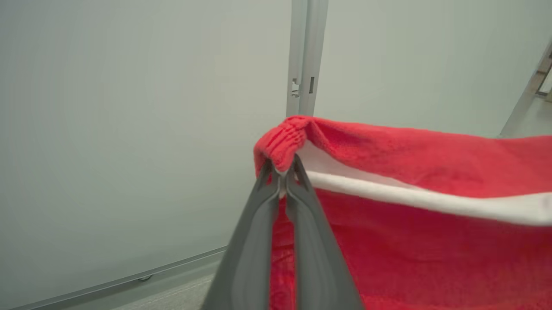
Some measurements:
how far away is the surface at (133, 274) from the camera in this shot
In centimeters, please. Somewhere near 42 centimeters.
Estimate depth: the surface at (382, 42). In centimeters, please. It's about 44 centimeters away.
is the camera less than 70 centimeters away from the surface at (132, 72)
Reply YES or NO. YES
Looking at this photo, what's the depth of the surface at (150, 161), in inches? It's 13 inches away.
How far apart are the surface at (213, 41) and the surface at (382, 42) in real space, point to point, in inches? Close to 14 inches.
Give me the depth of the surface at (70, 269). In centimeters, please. I'd estimate 35 centimeters.
